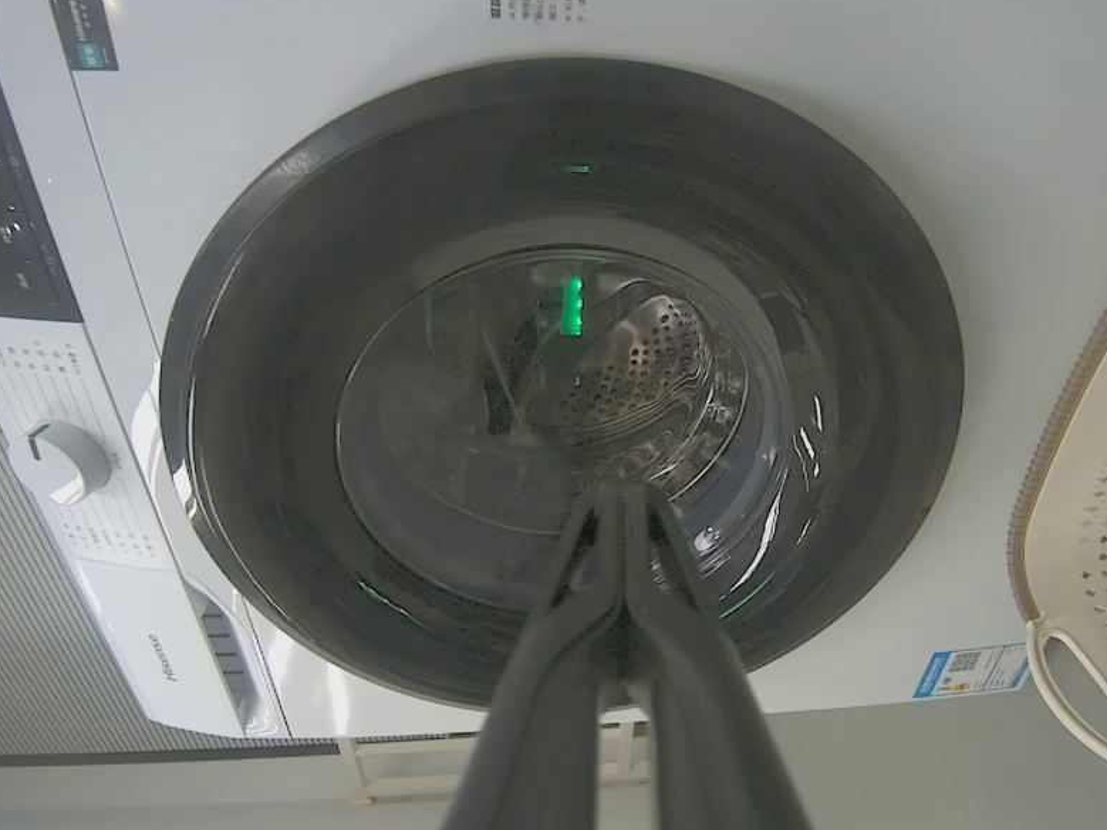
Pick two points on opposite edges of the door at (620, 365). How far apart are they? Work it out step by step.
Physical size ≈ 45.7 cm
Edge pixels: (162, 434), (955, 315)
Size in the image = √((955 − 162)² + (434 − 315)²) = 802 px
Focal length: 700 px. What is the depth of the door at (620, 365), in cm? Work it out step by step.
Depth = focal length × physical size ÷ size in the image = 700 × 45.7 ÷ 802 = 39.9 cm
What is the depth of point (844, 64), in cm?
36.4
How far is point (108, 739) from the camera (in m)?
1.644
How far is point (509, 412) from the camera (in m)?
0.502
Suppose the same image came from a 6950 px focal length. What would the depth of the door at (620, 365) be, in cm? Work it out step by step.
Depth = focal length × physical size ÷ size in the image = 6950 × 45.7 ÷ 802 = 396.0 cm
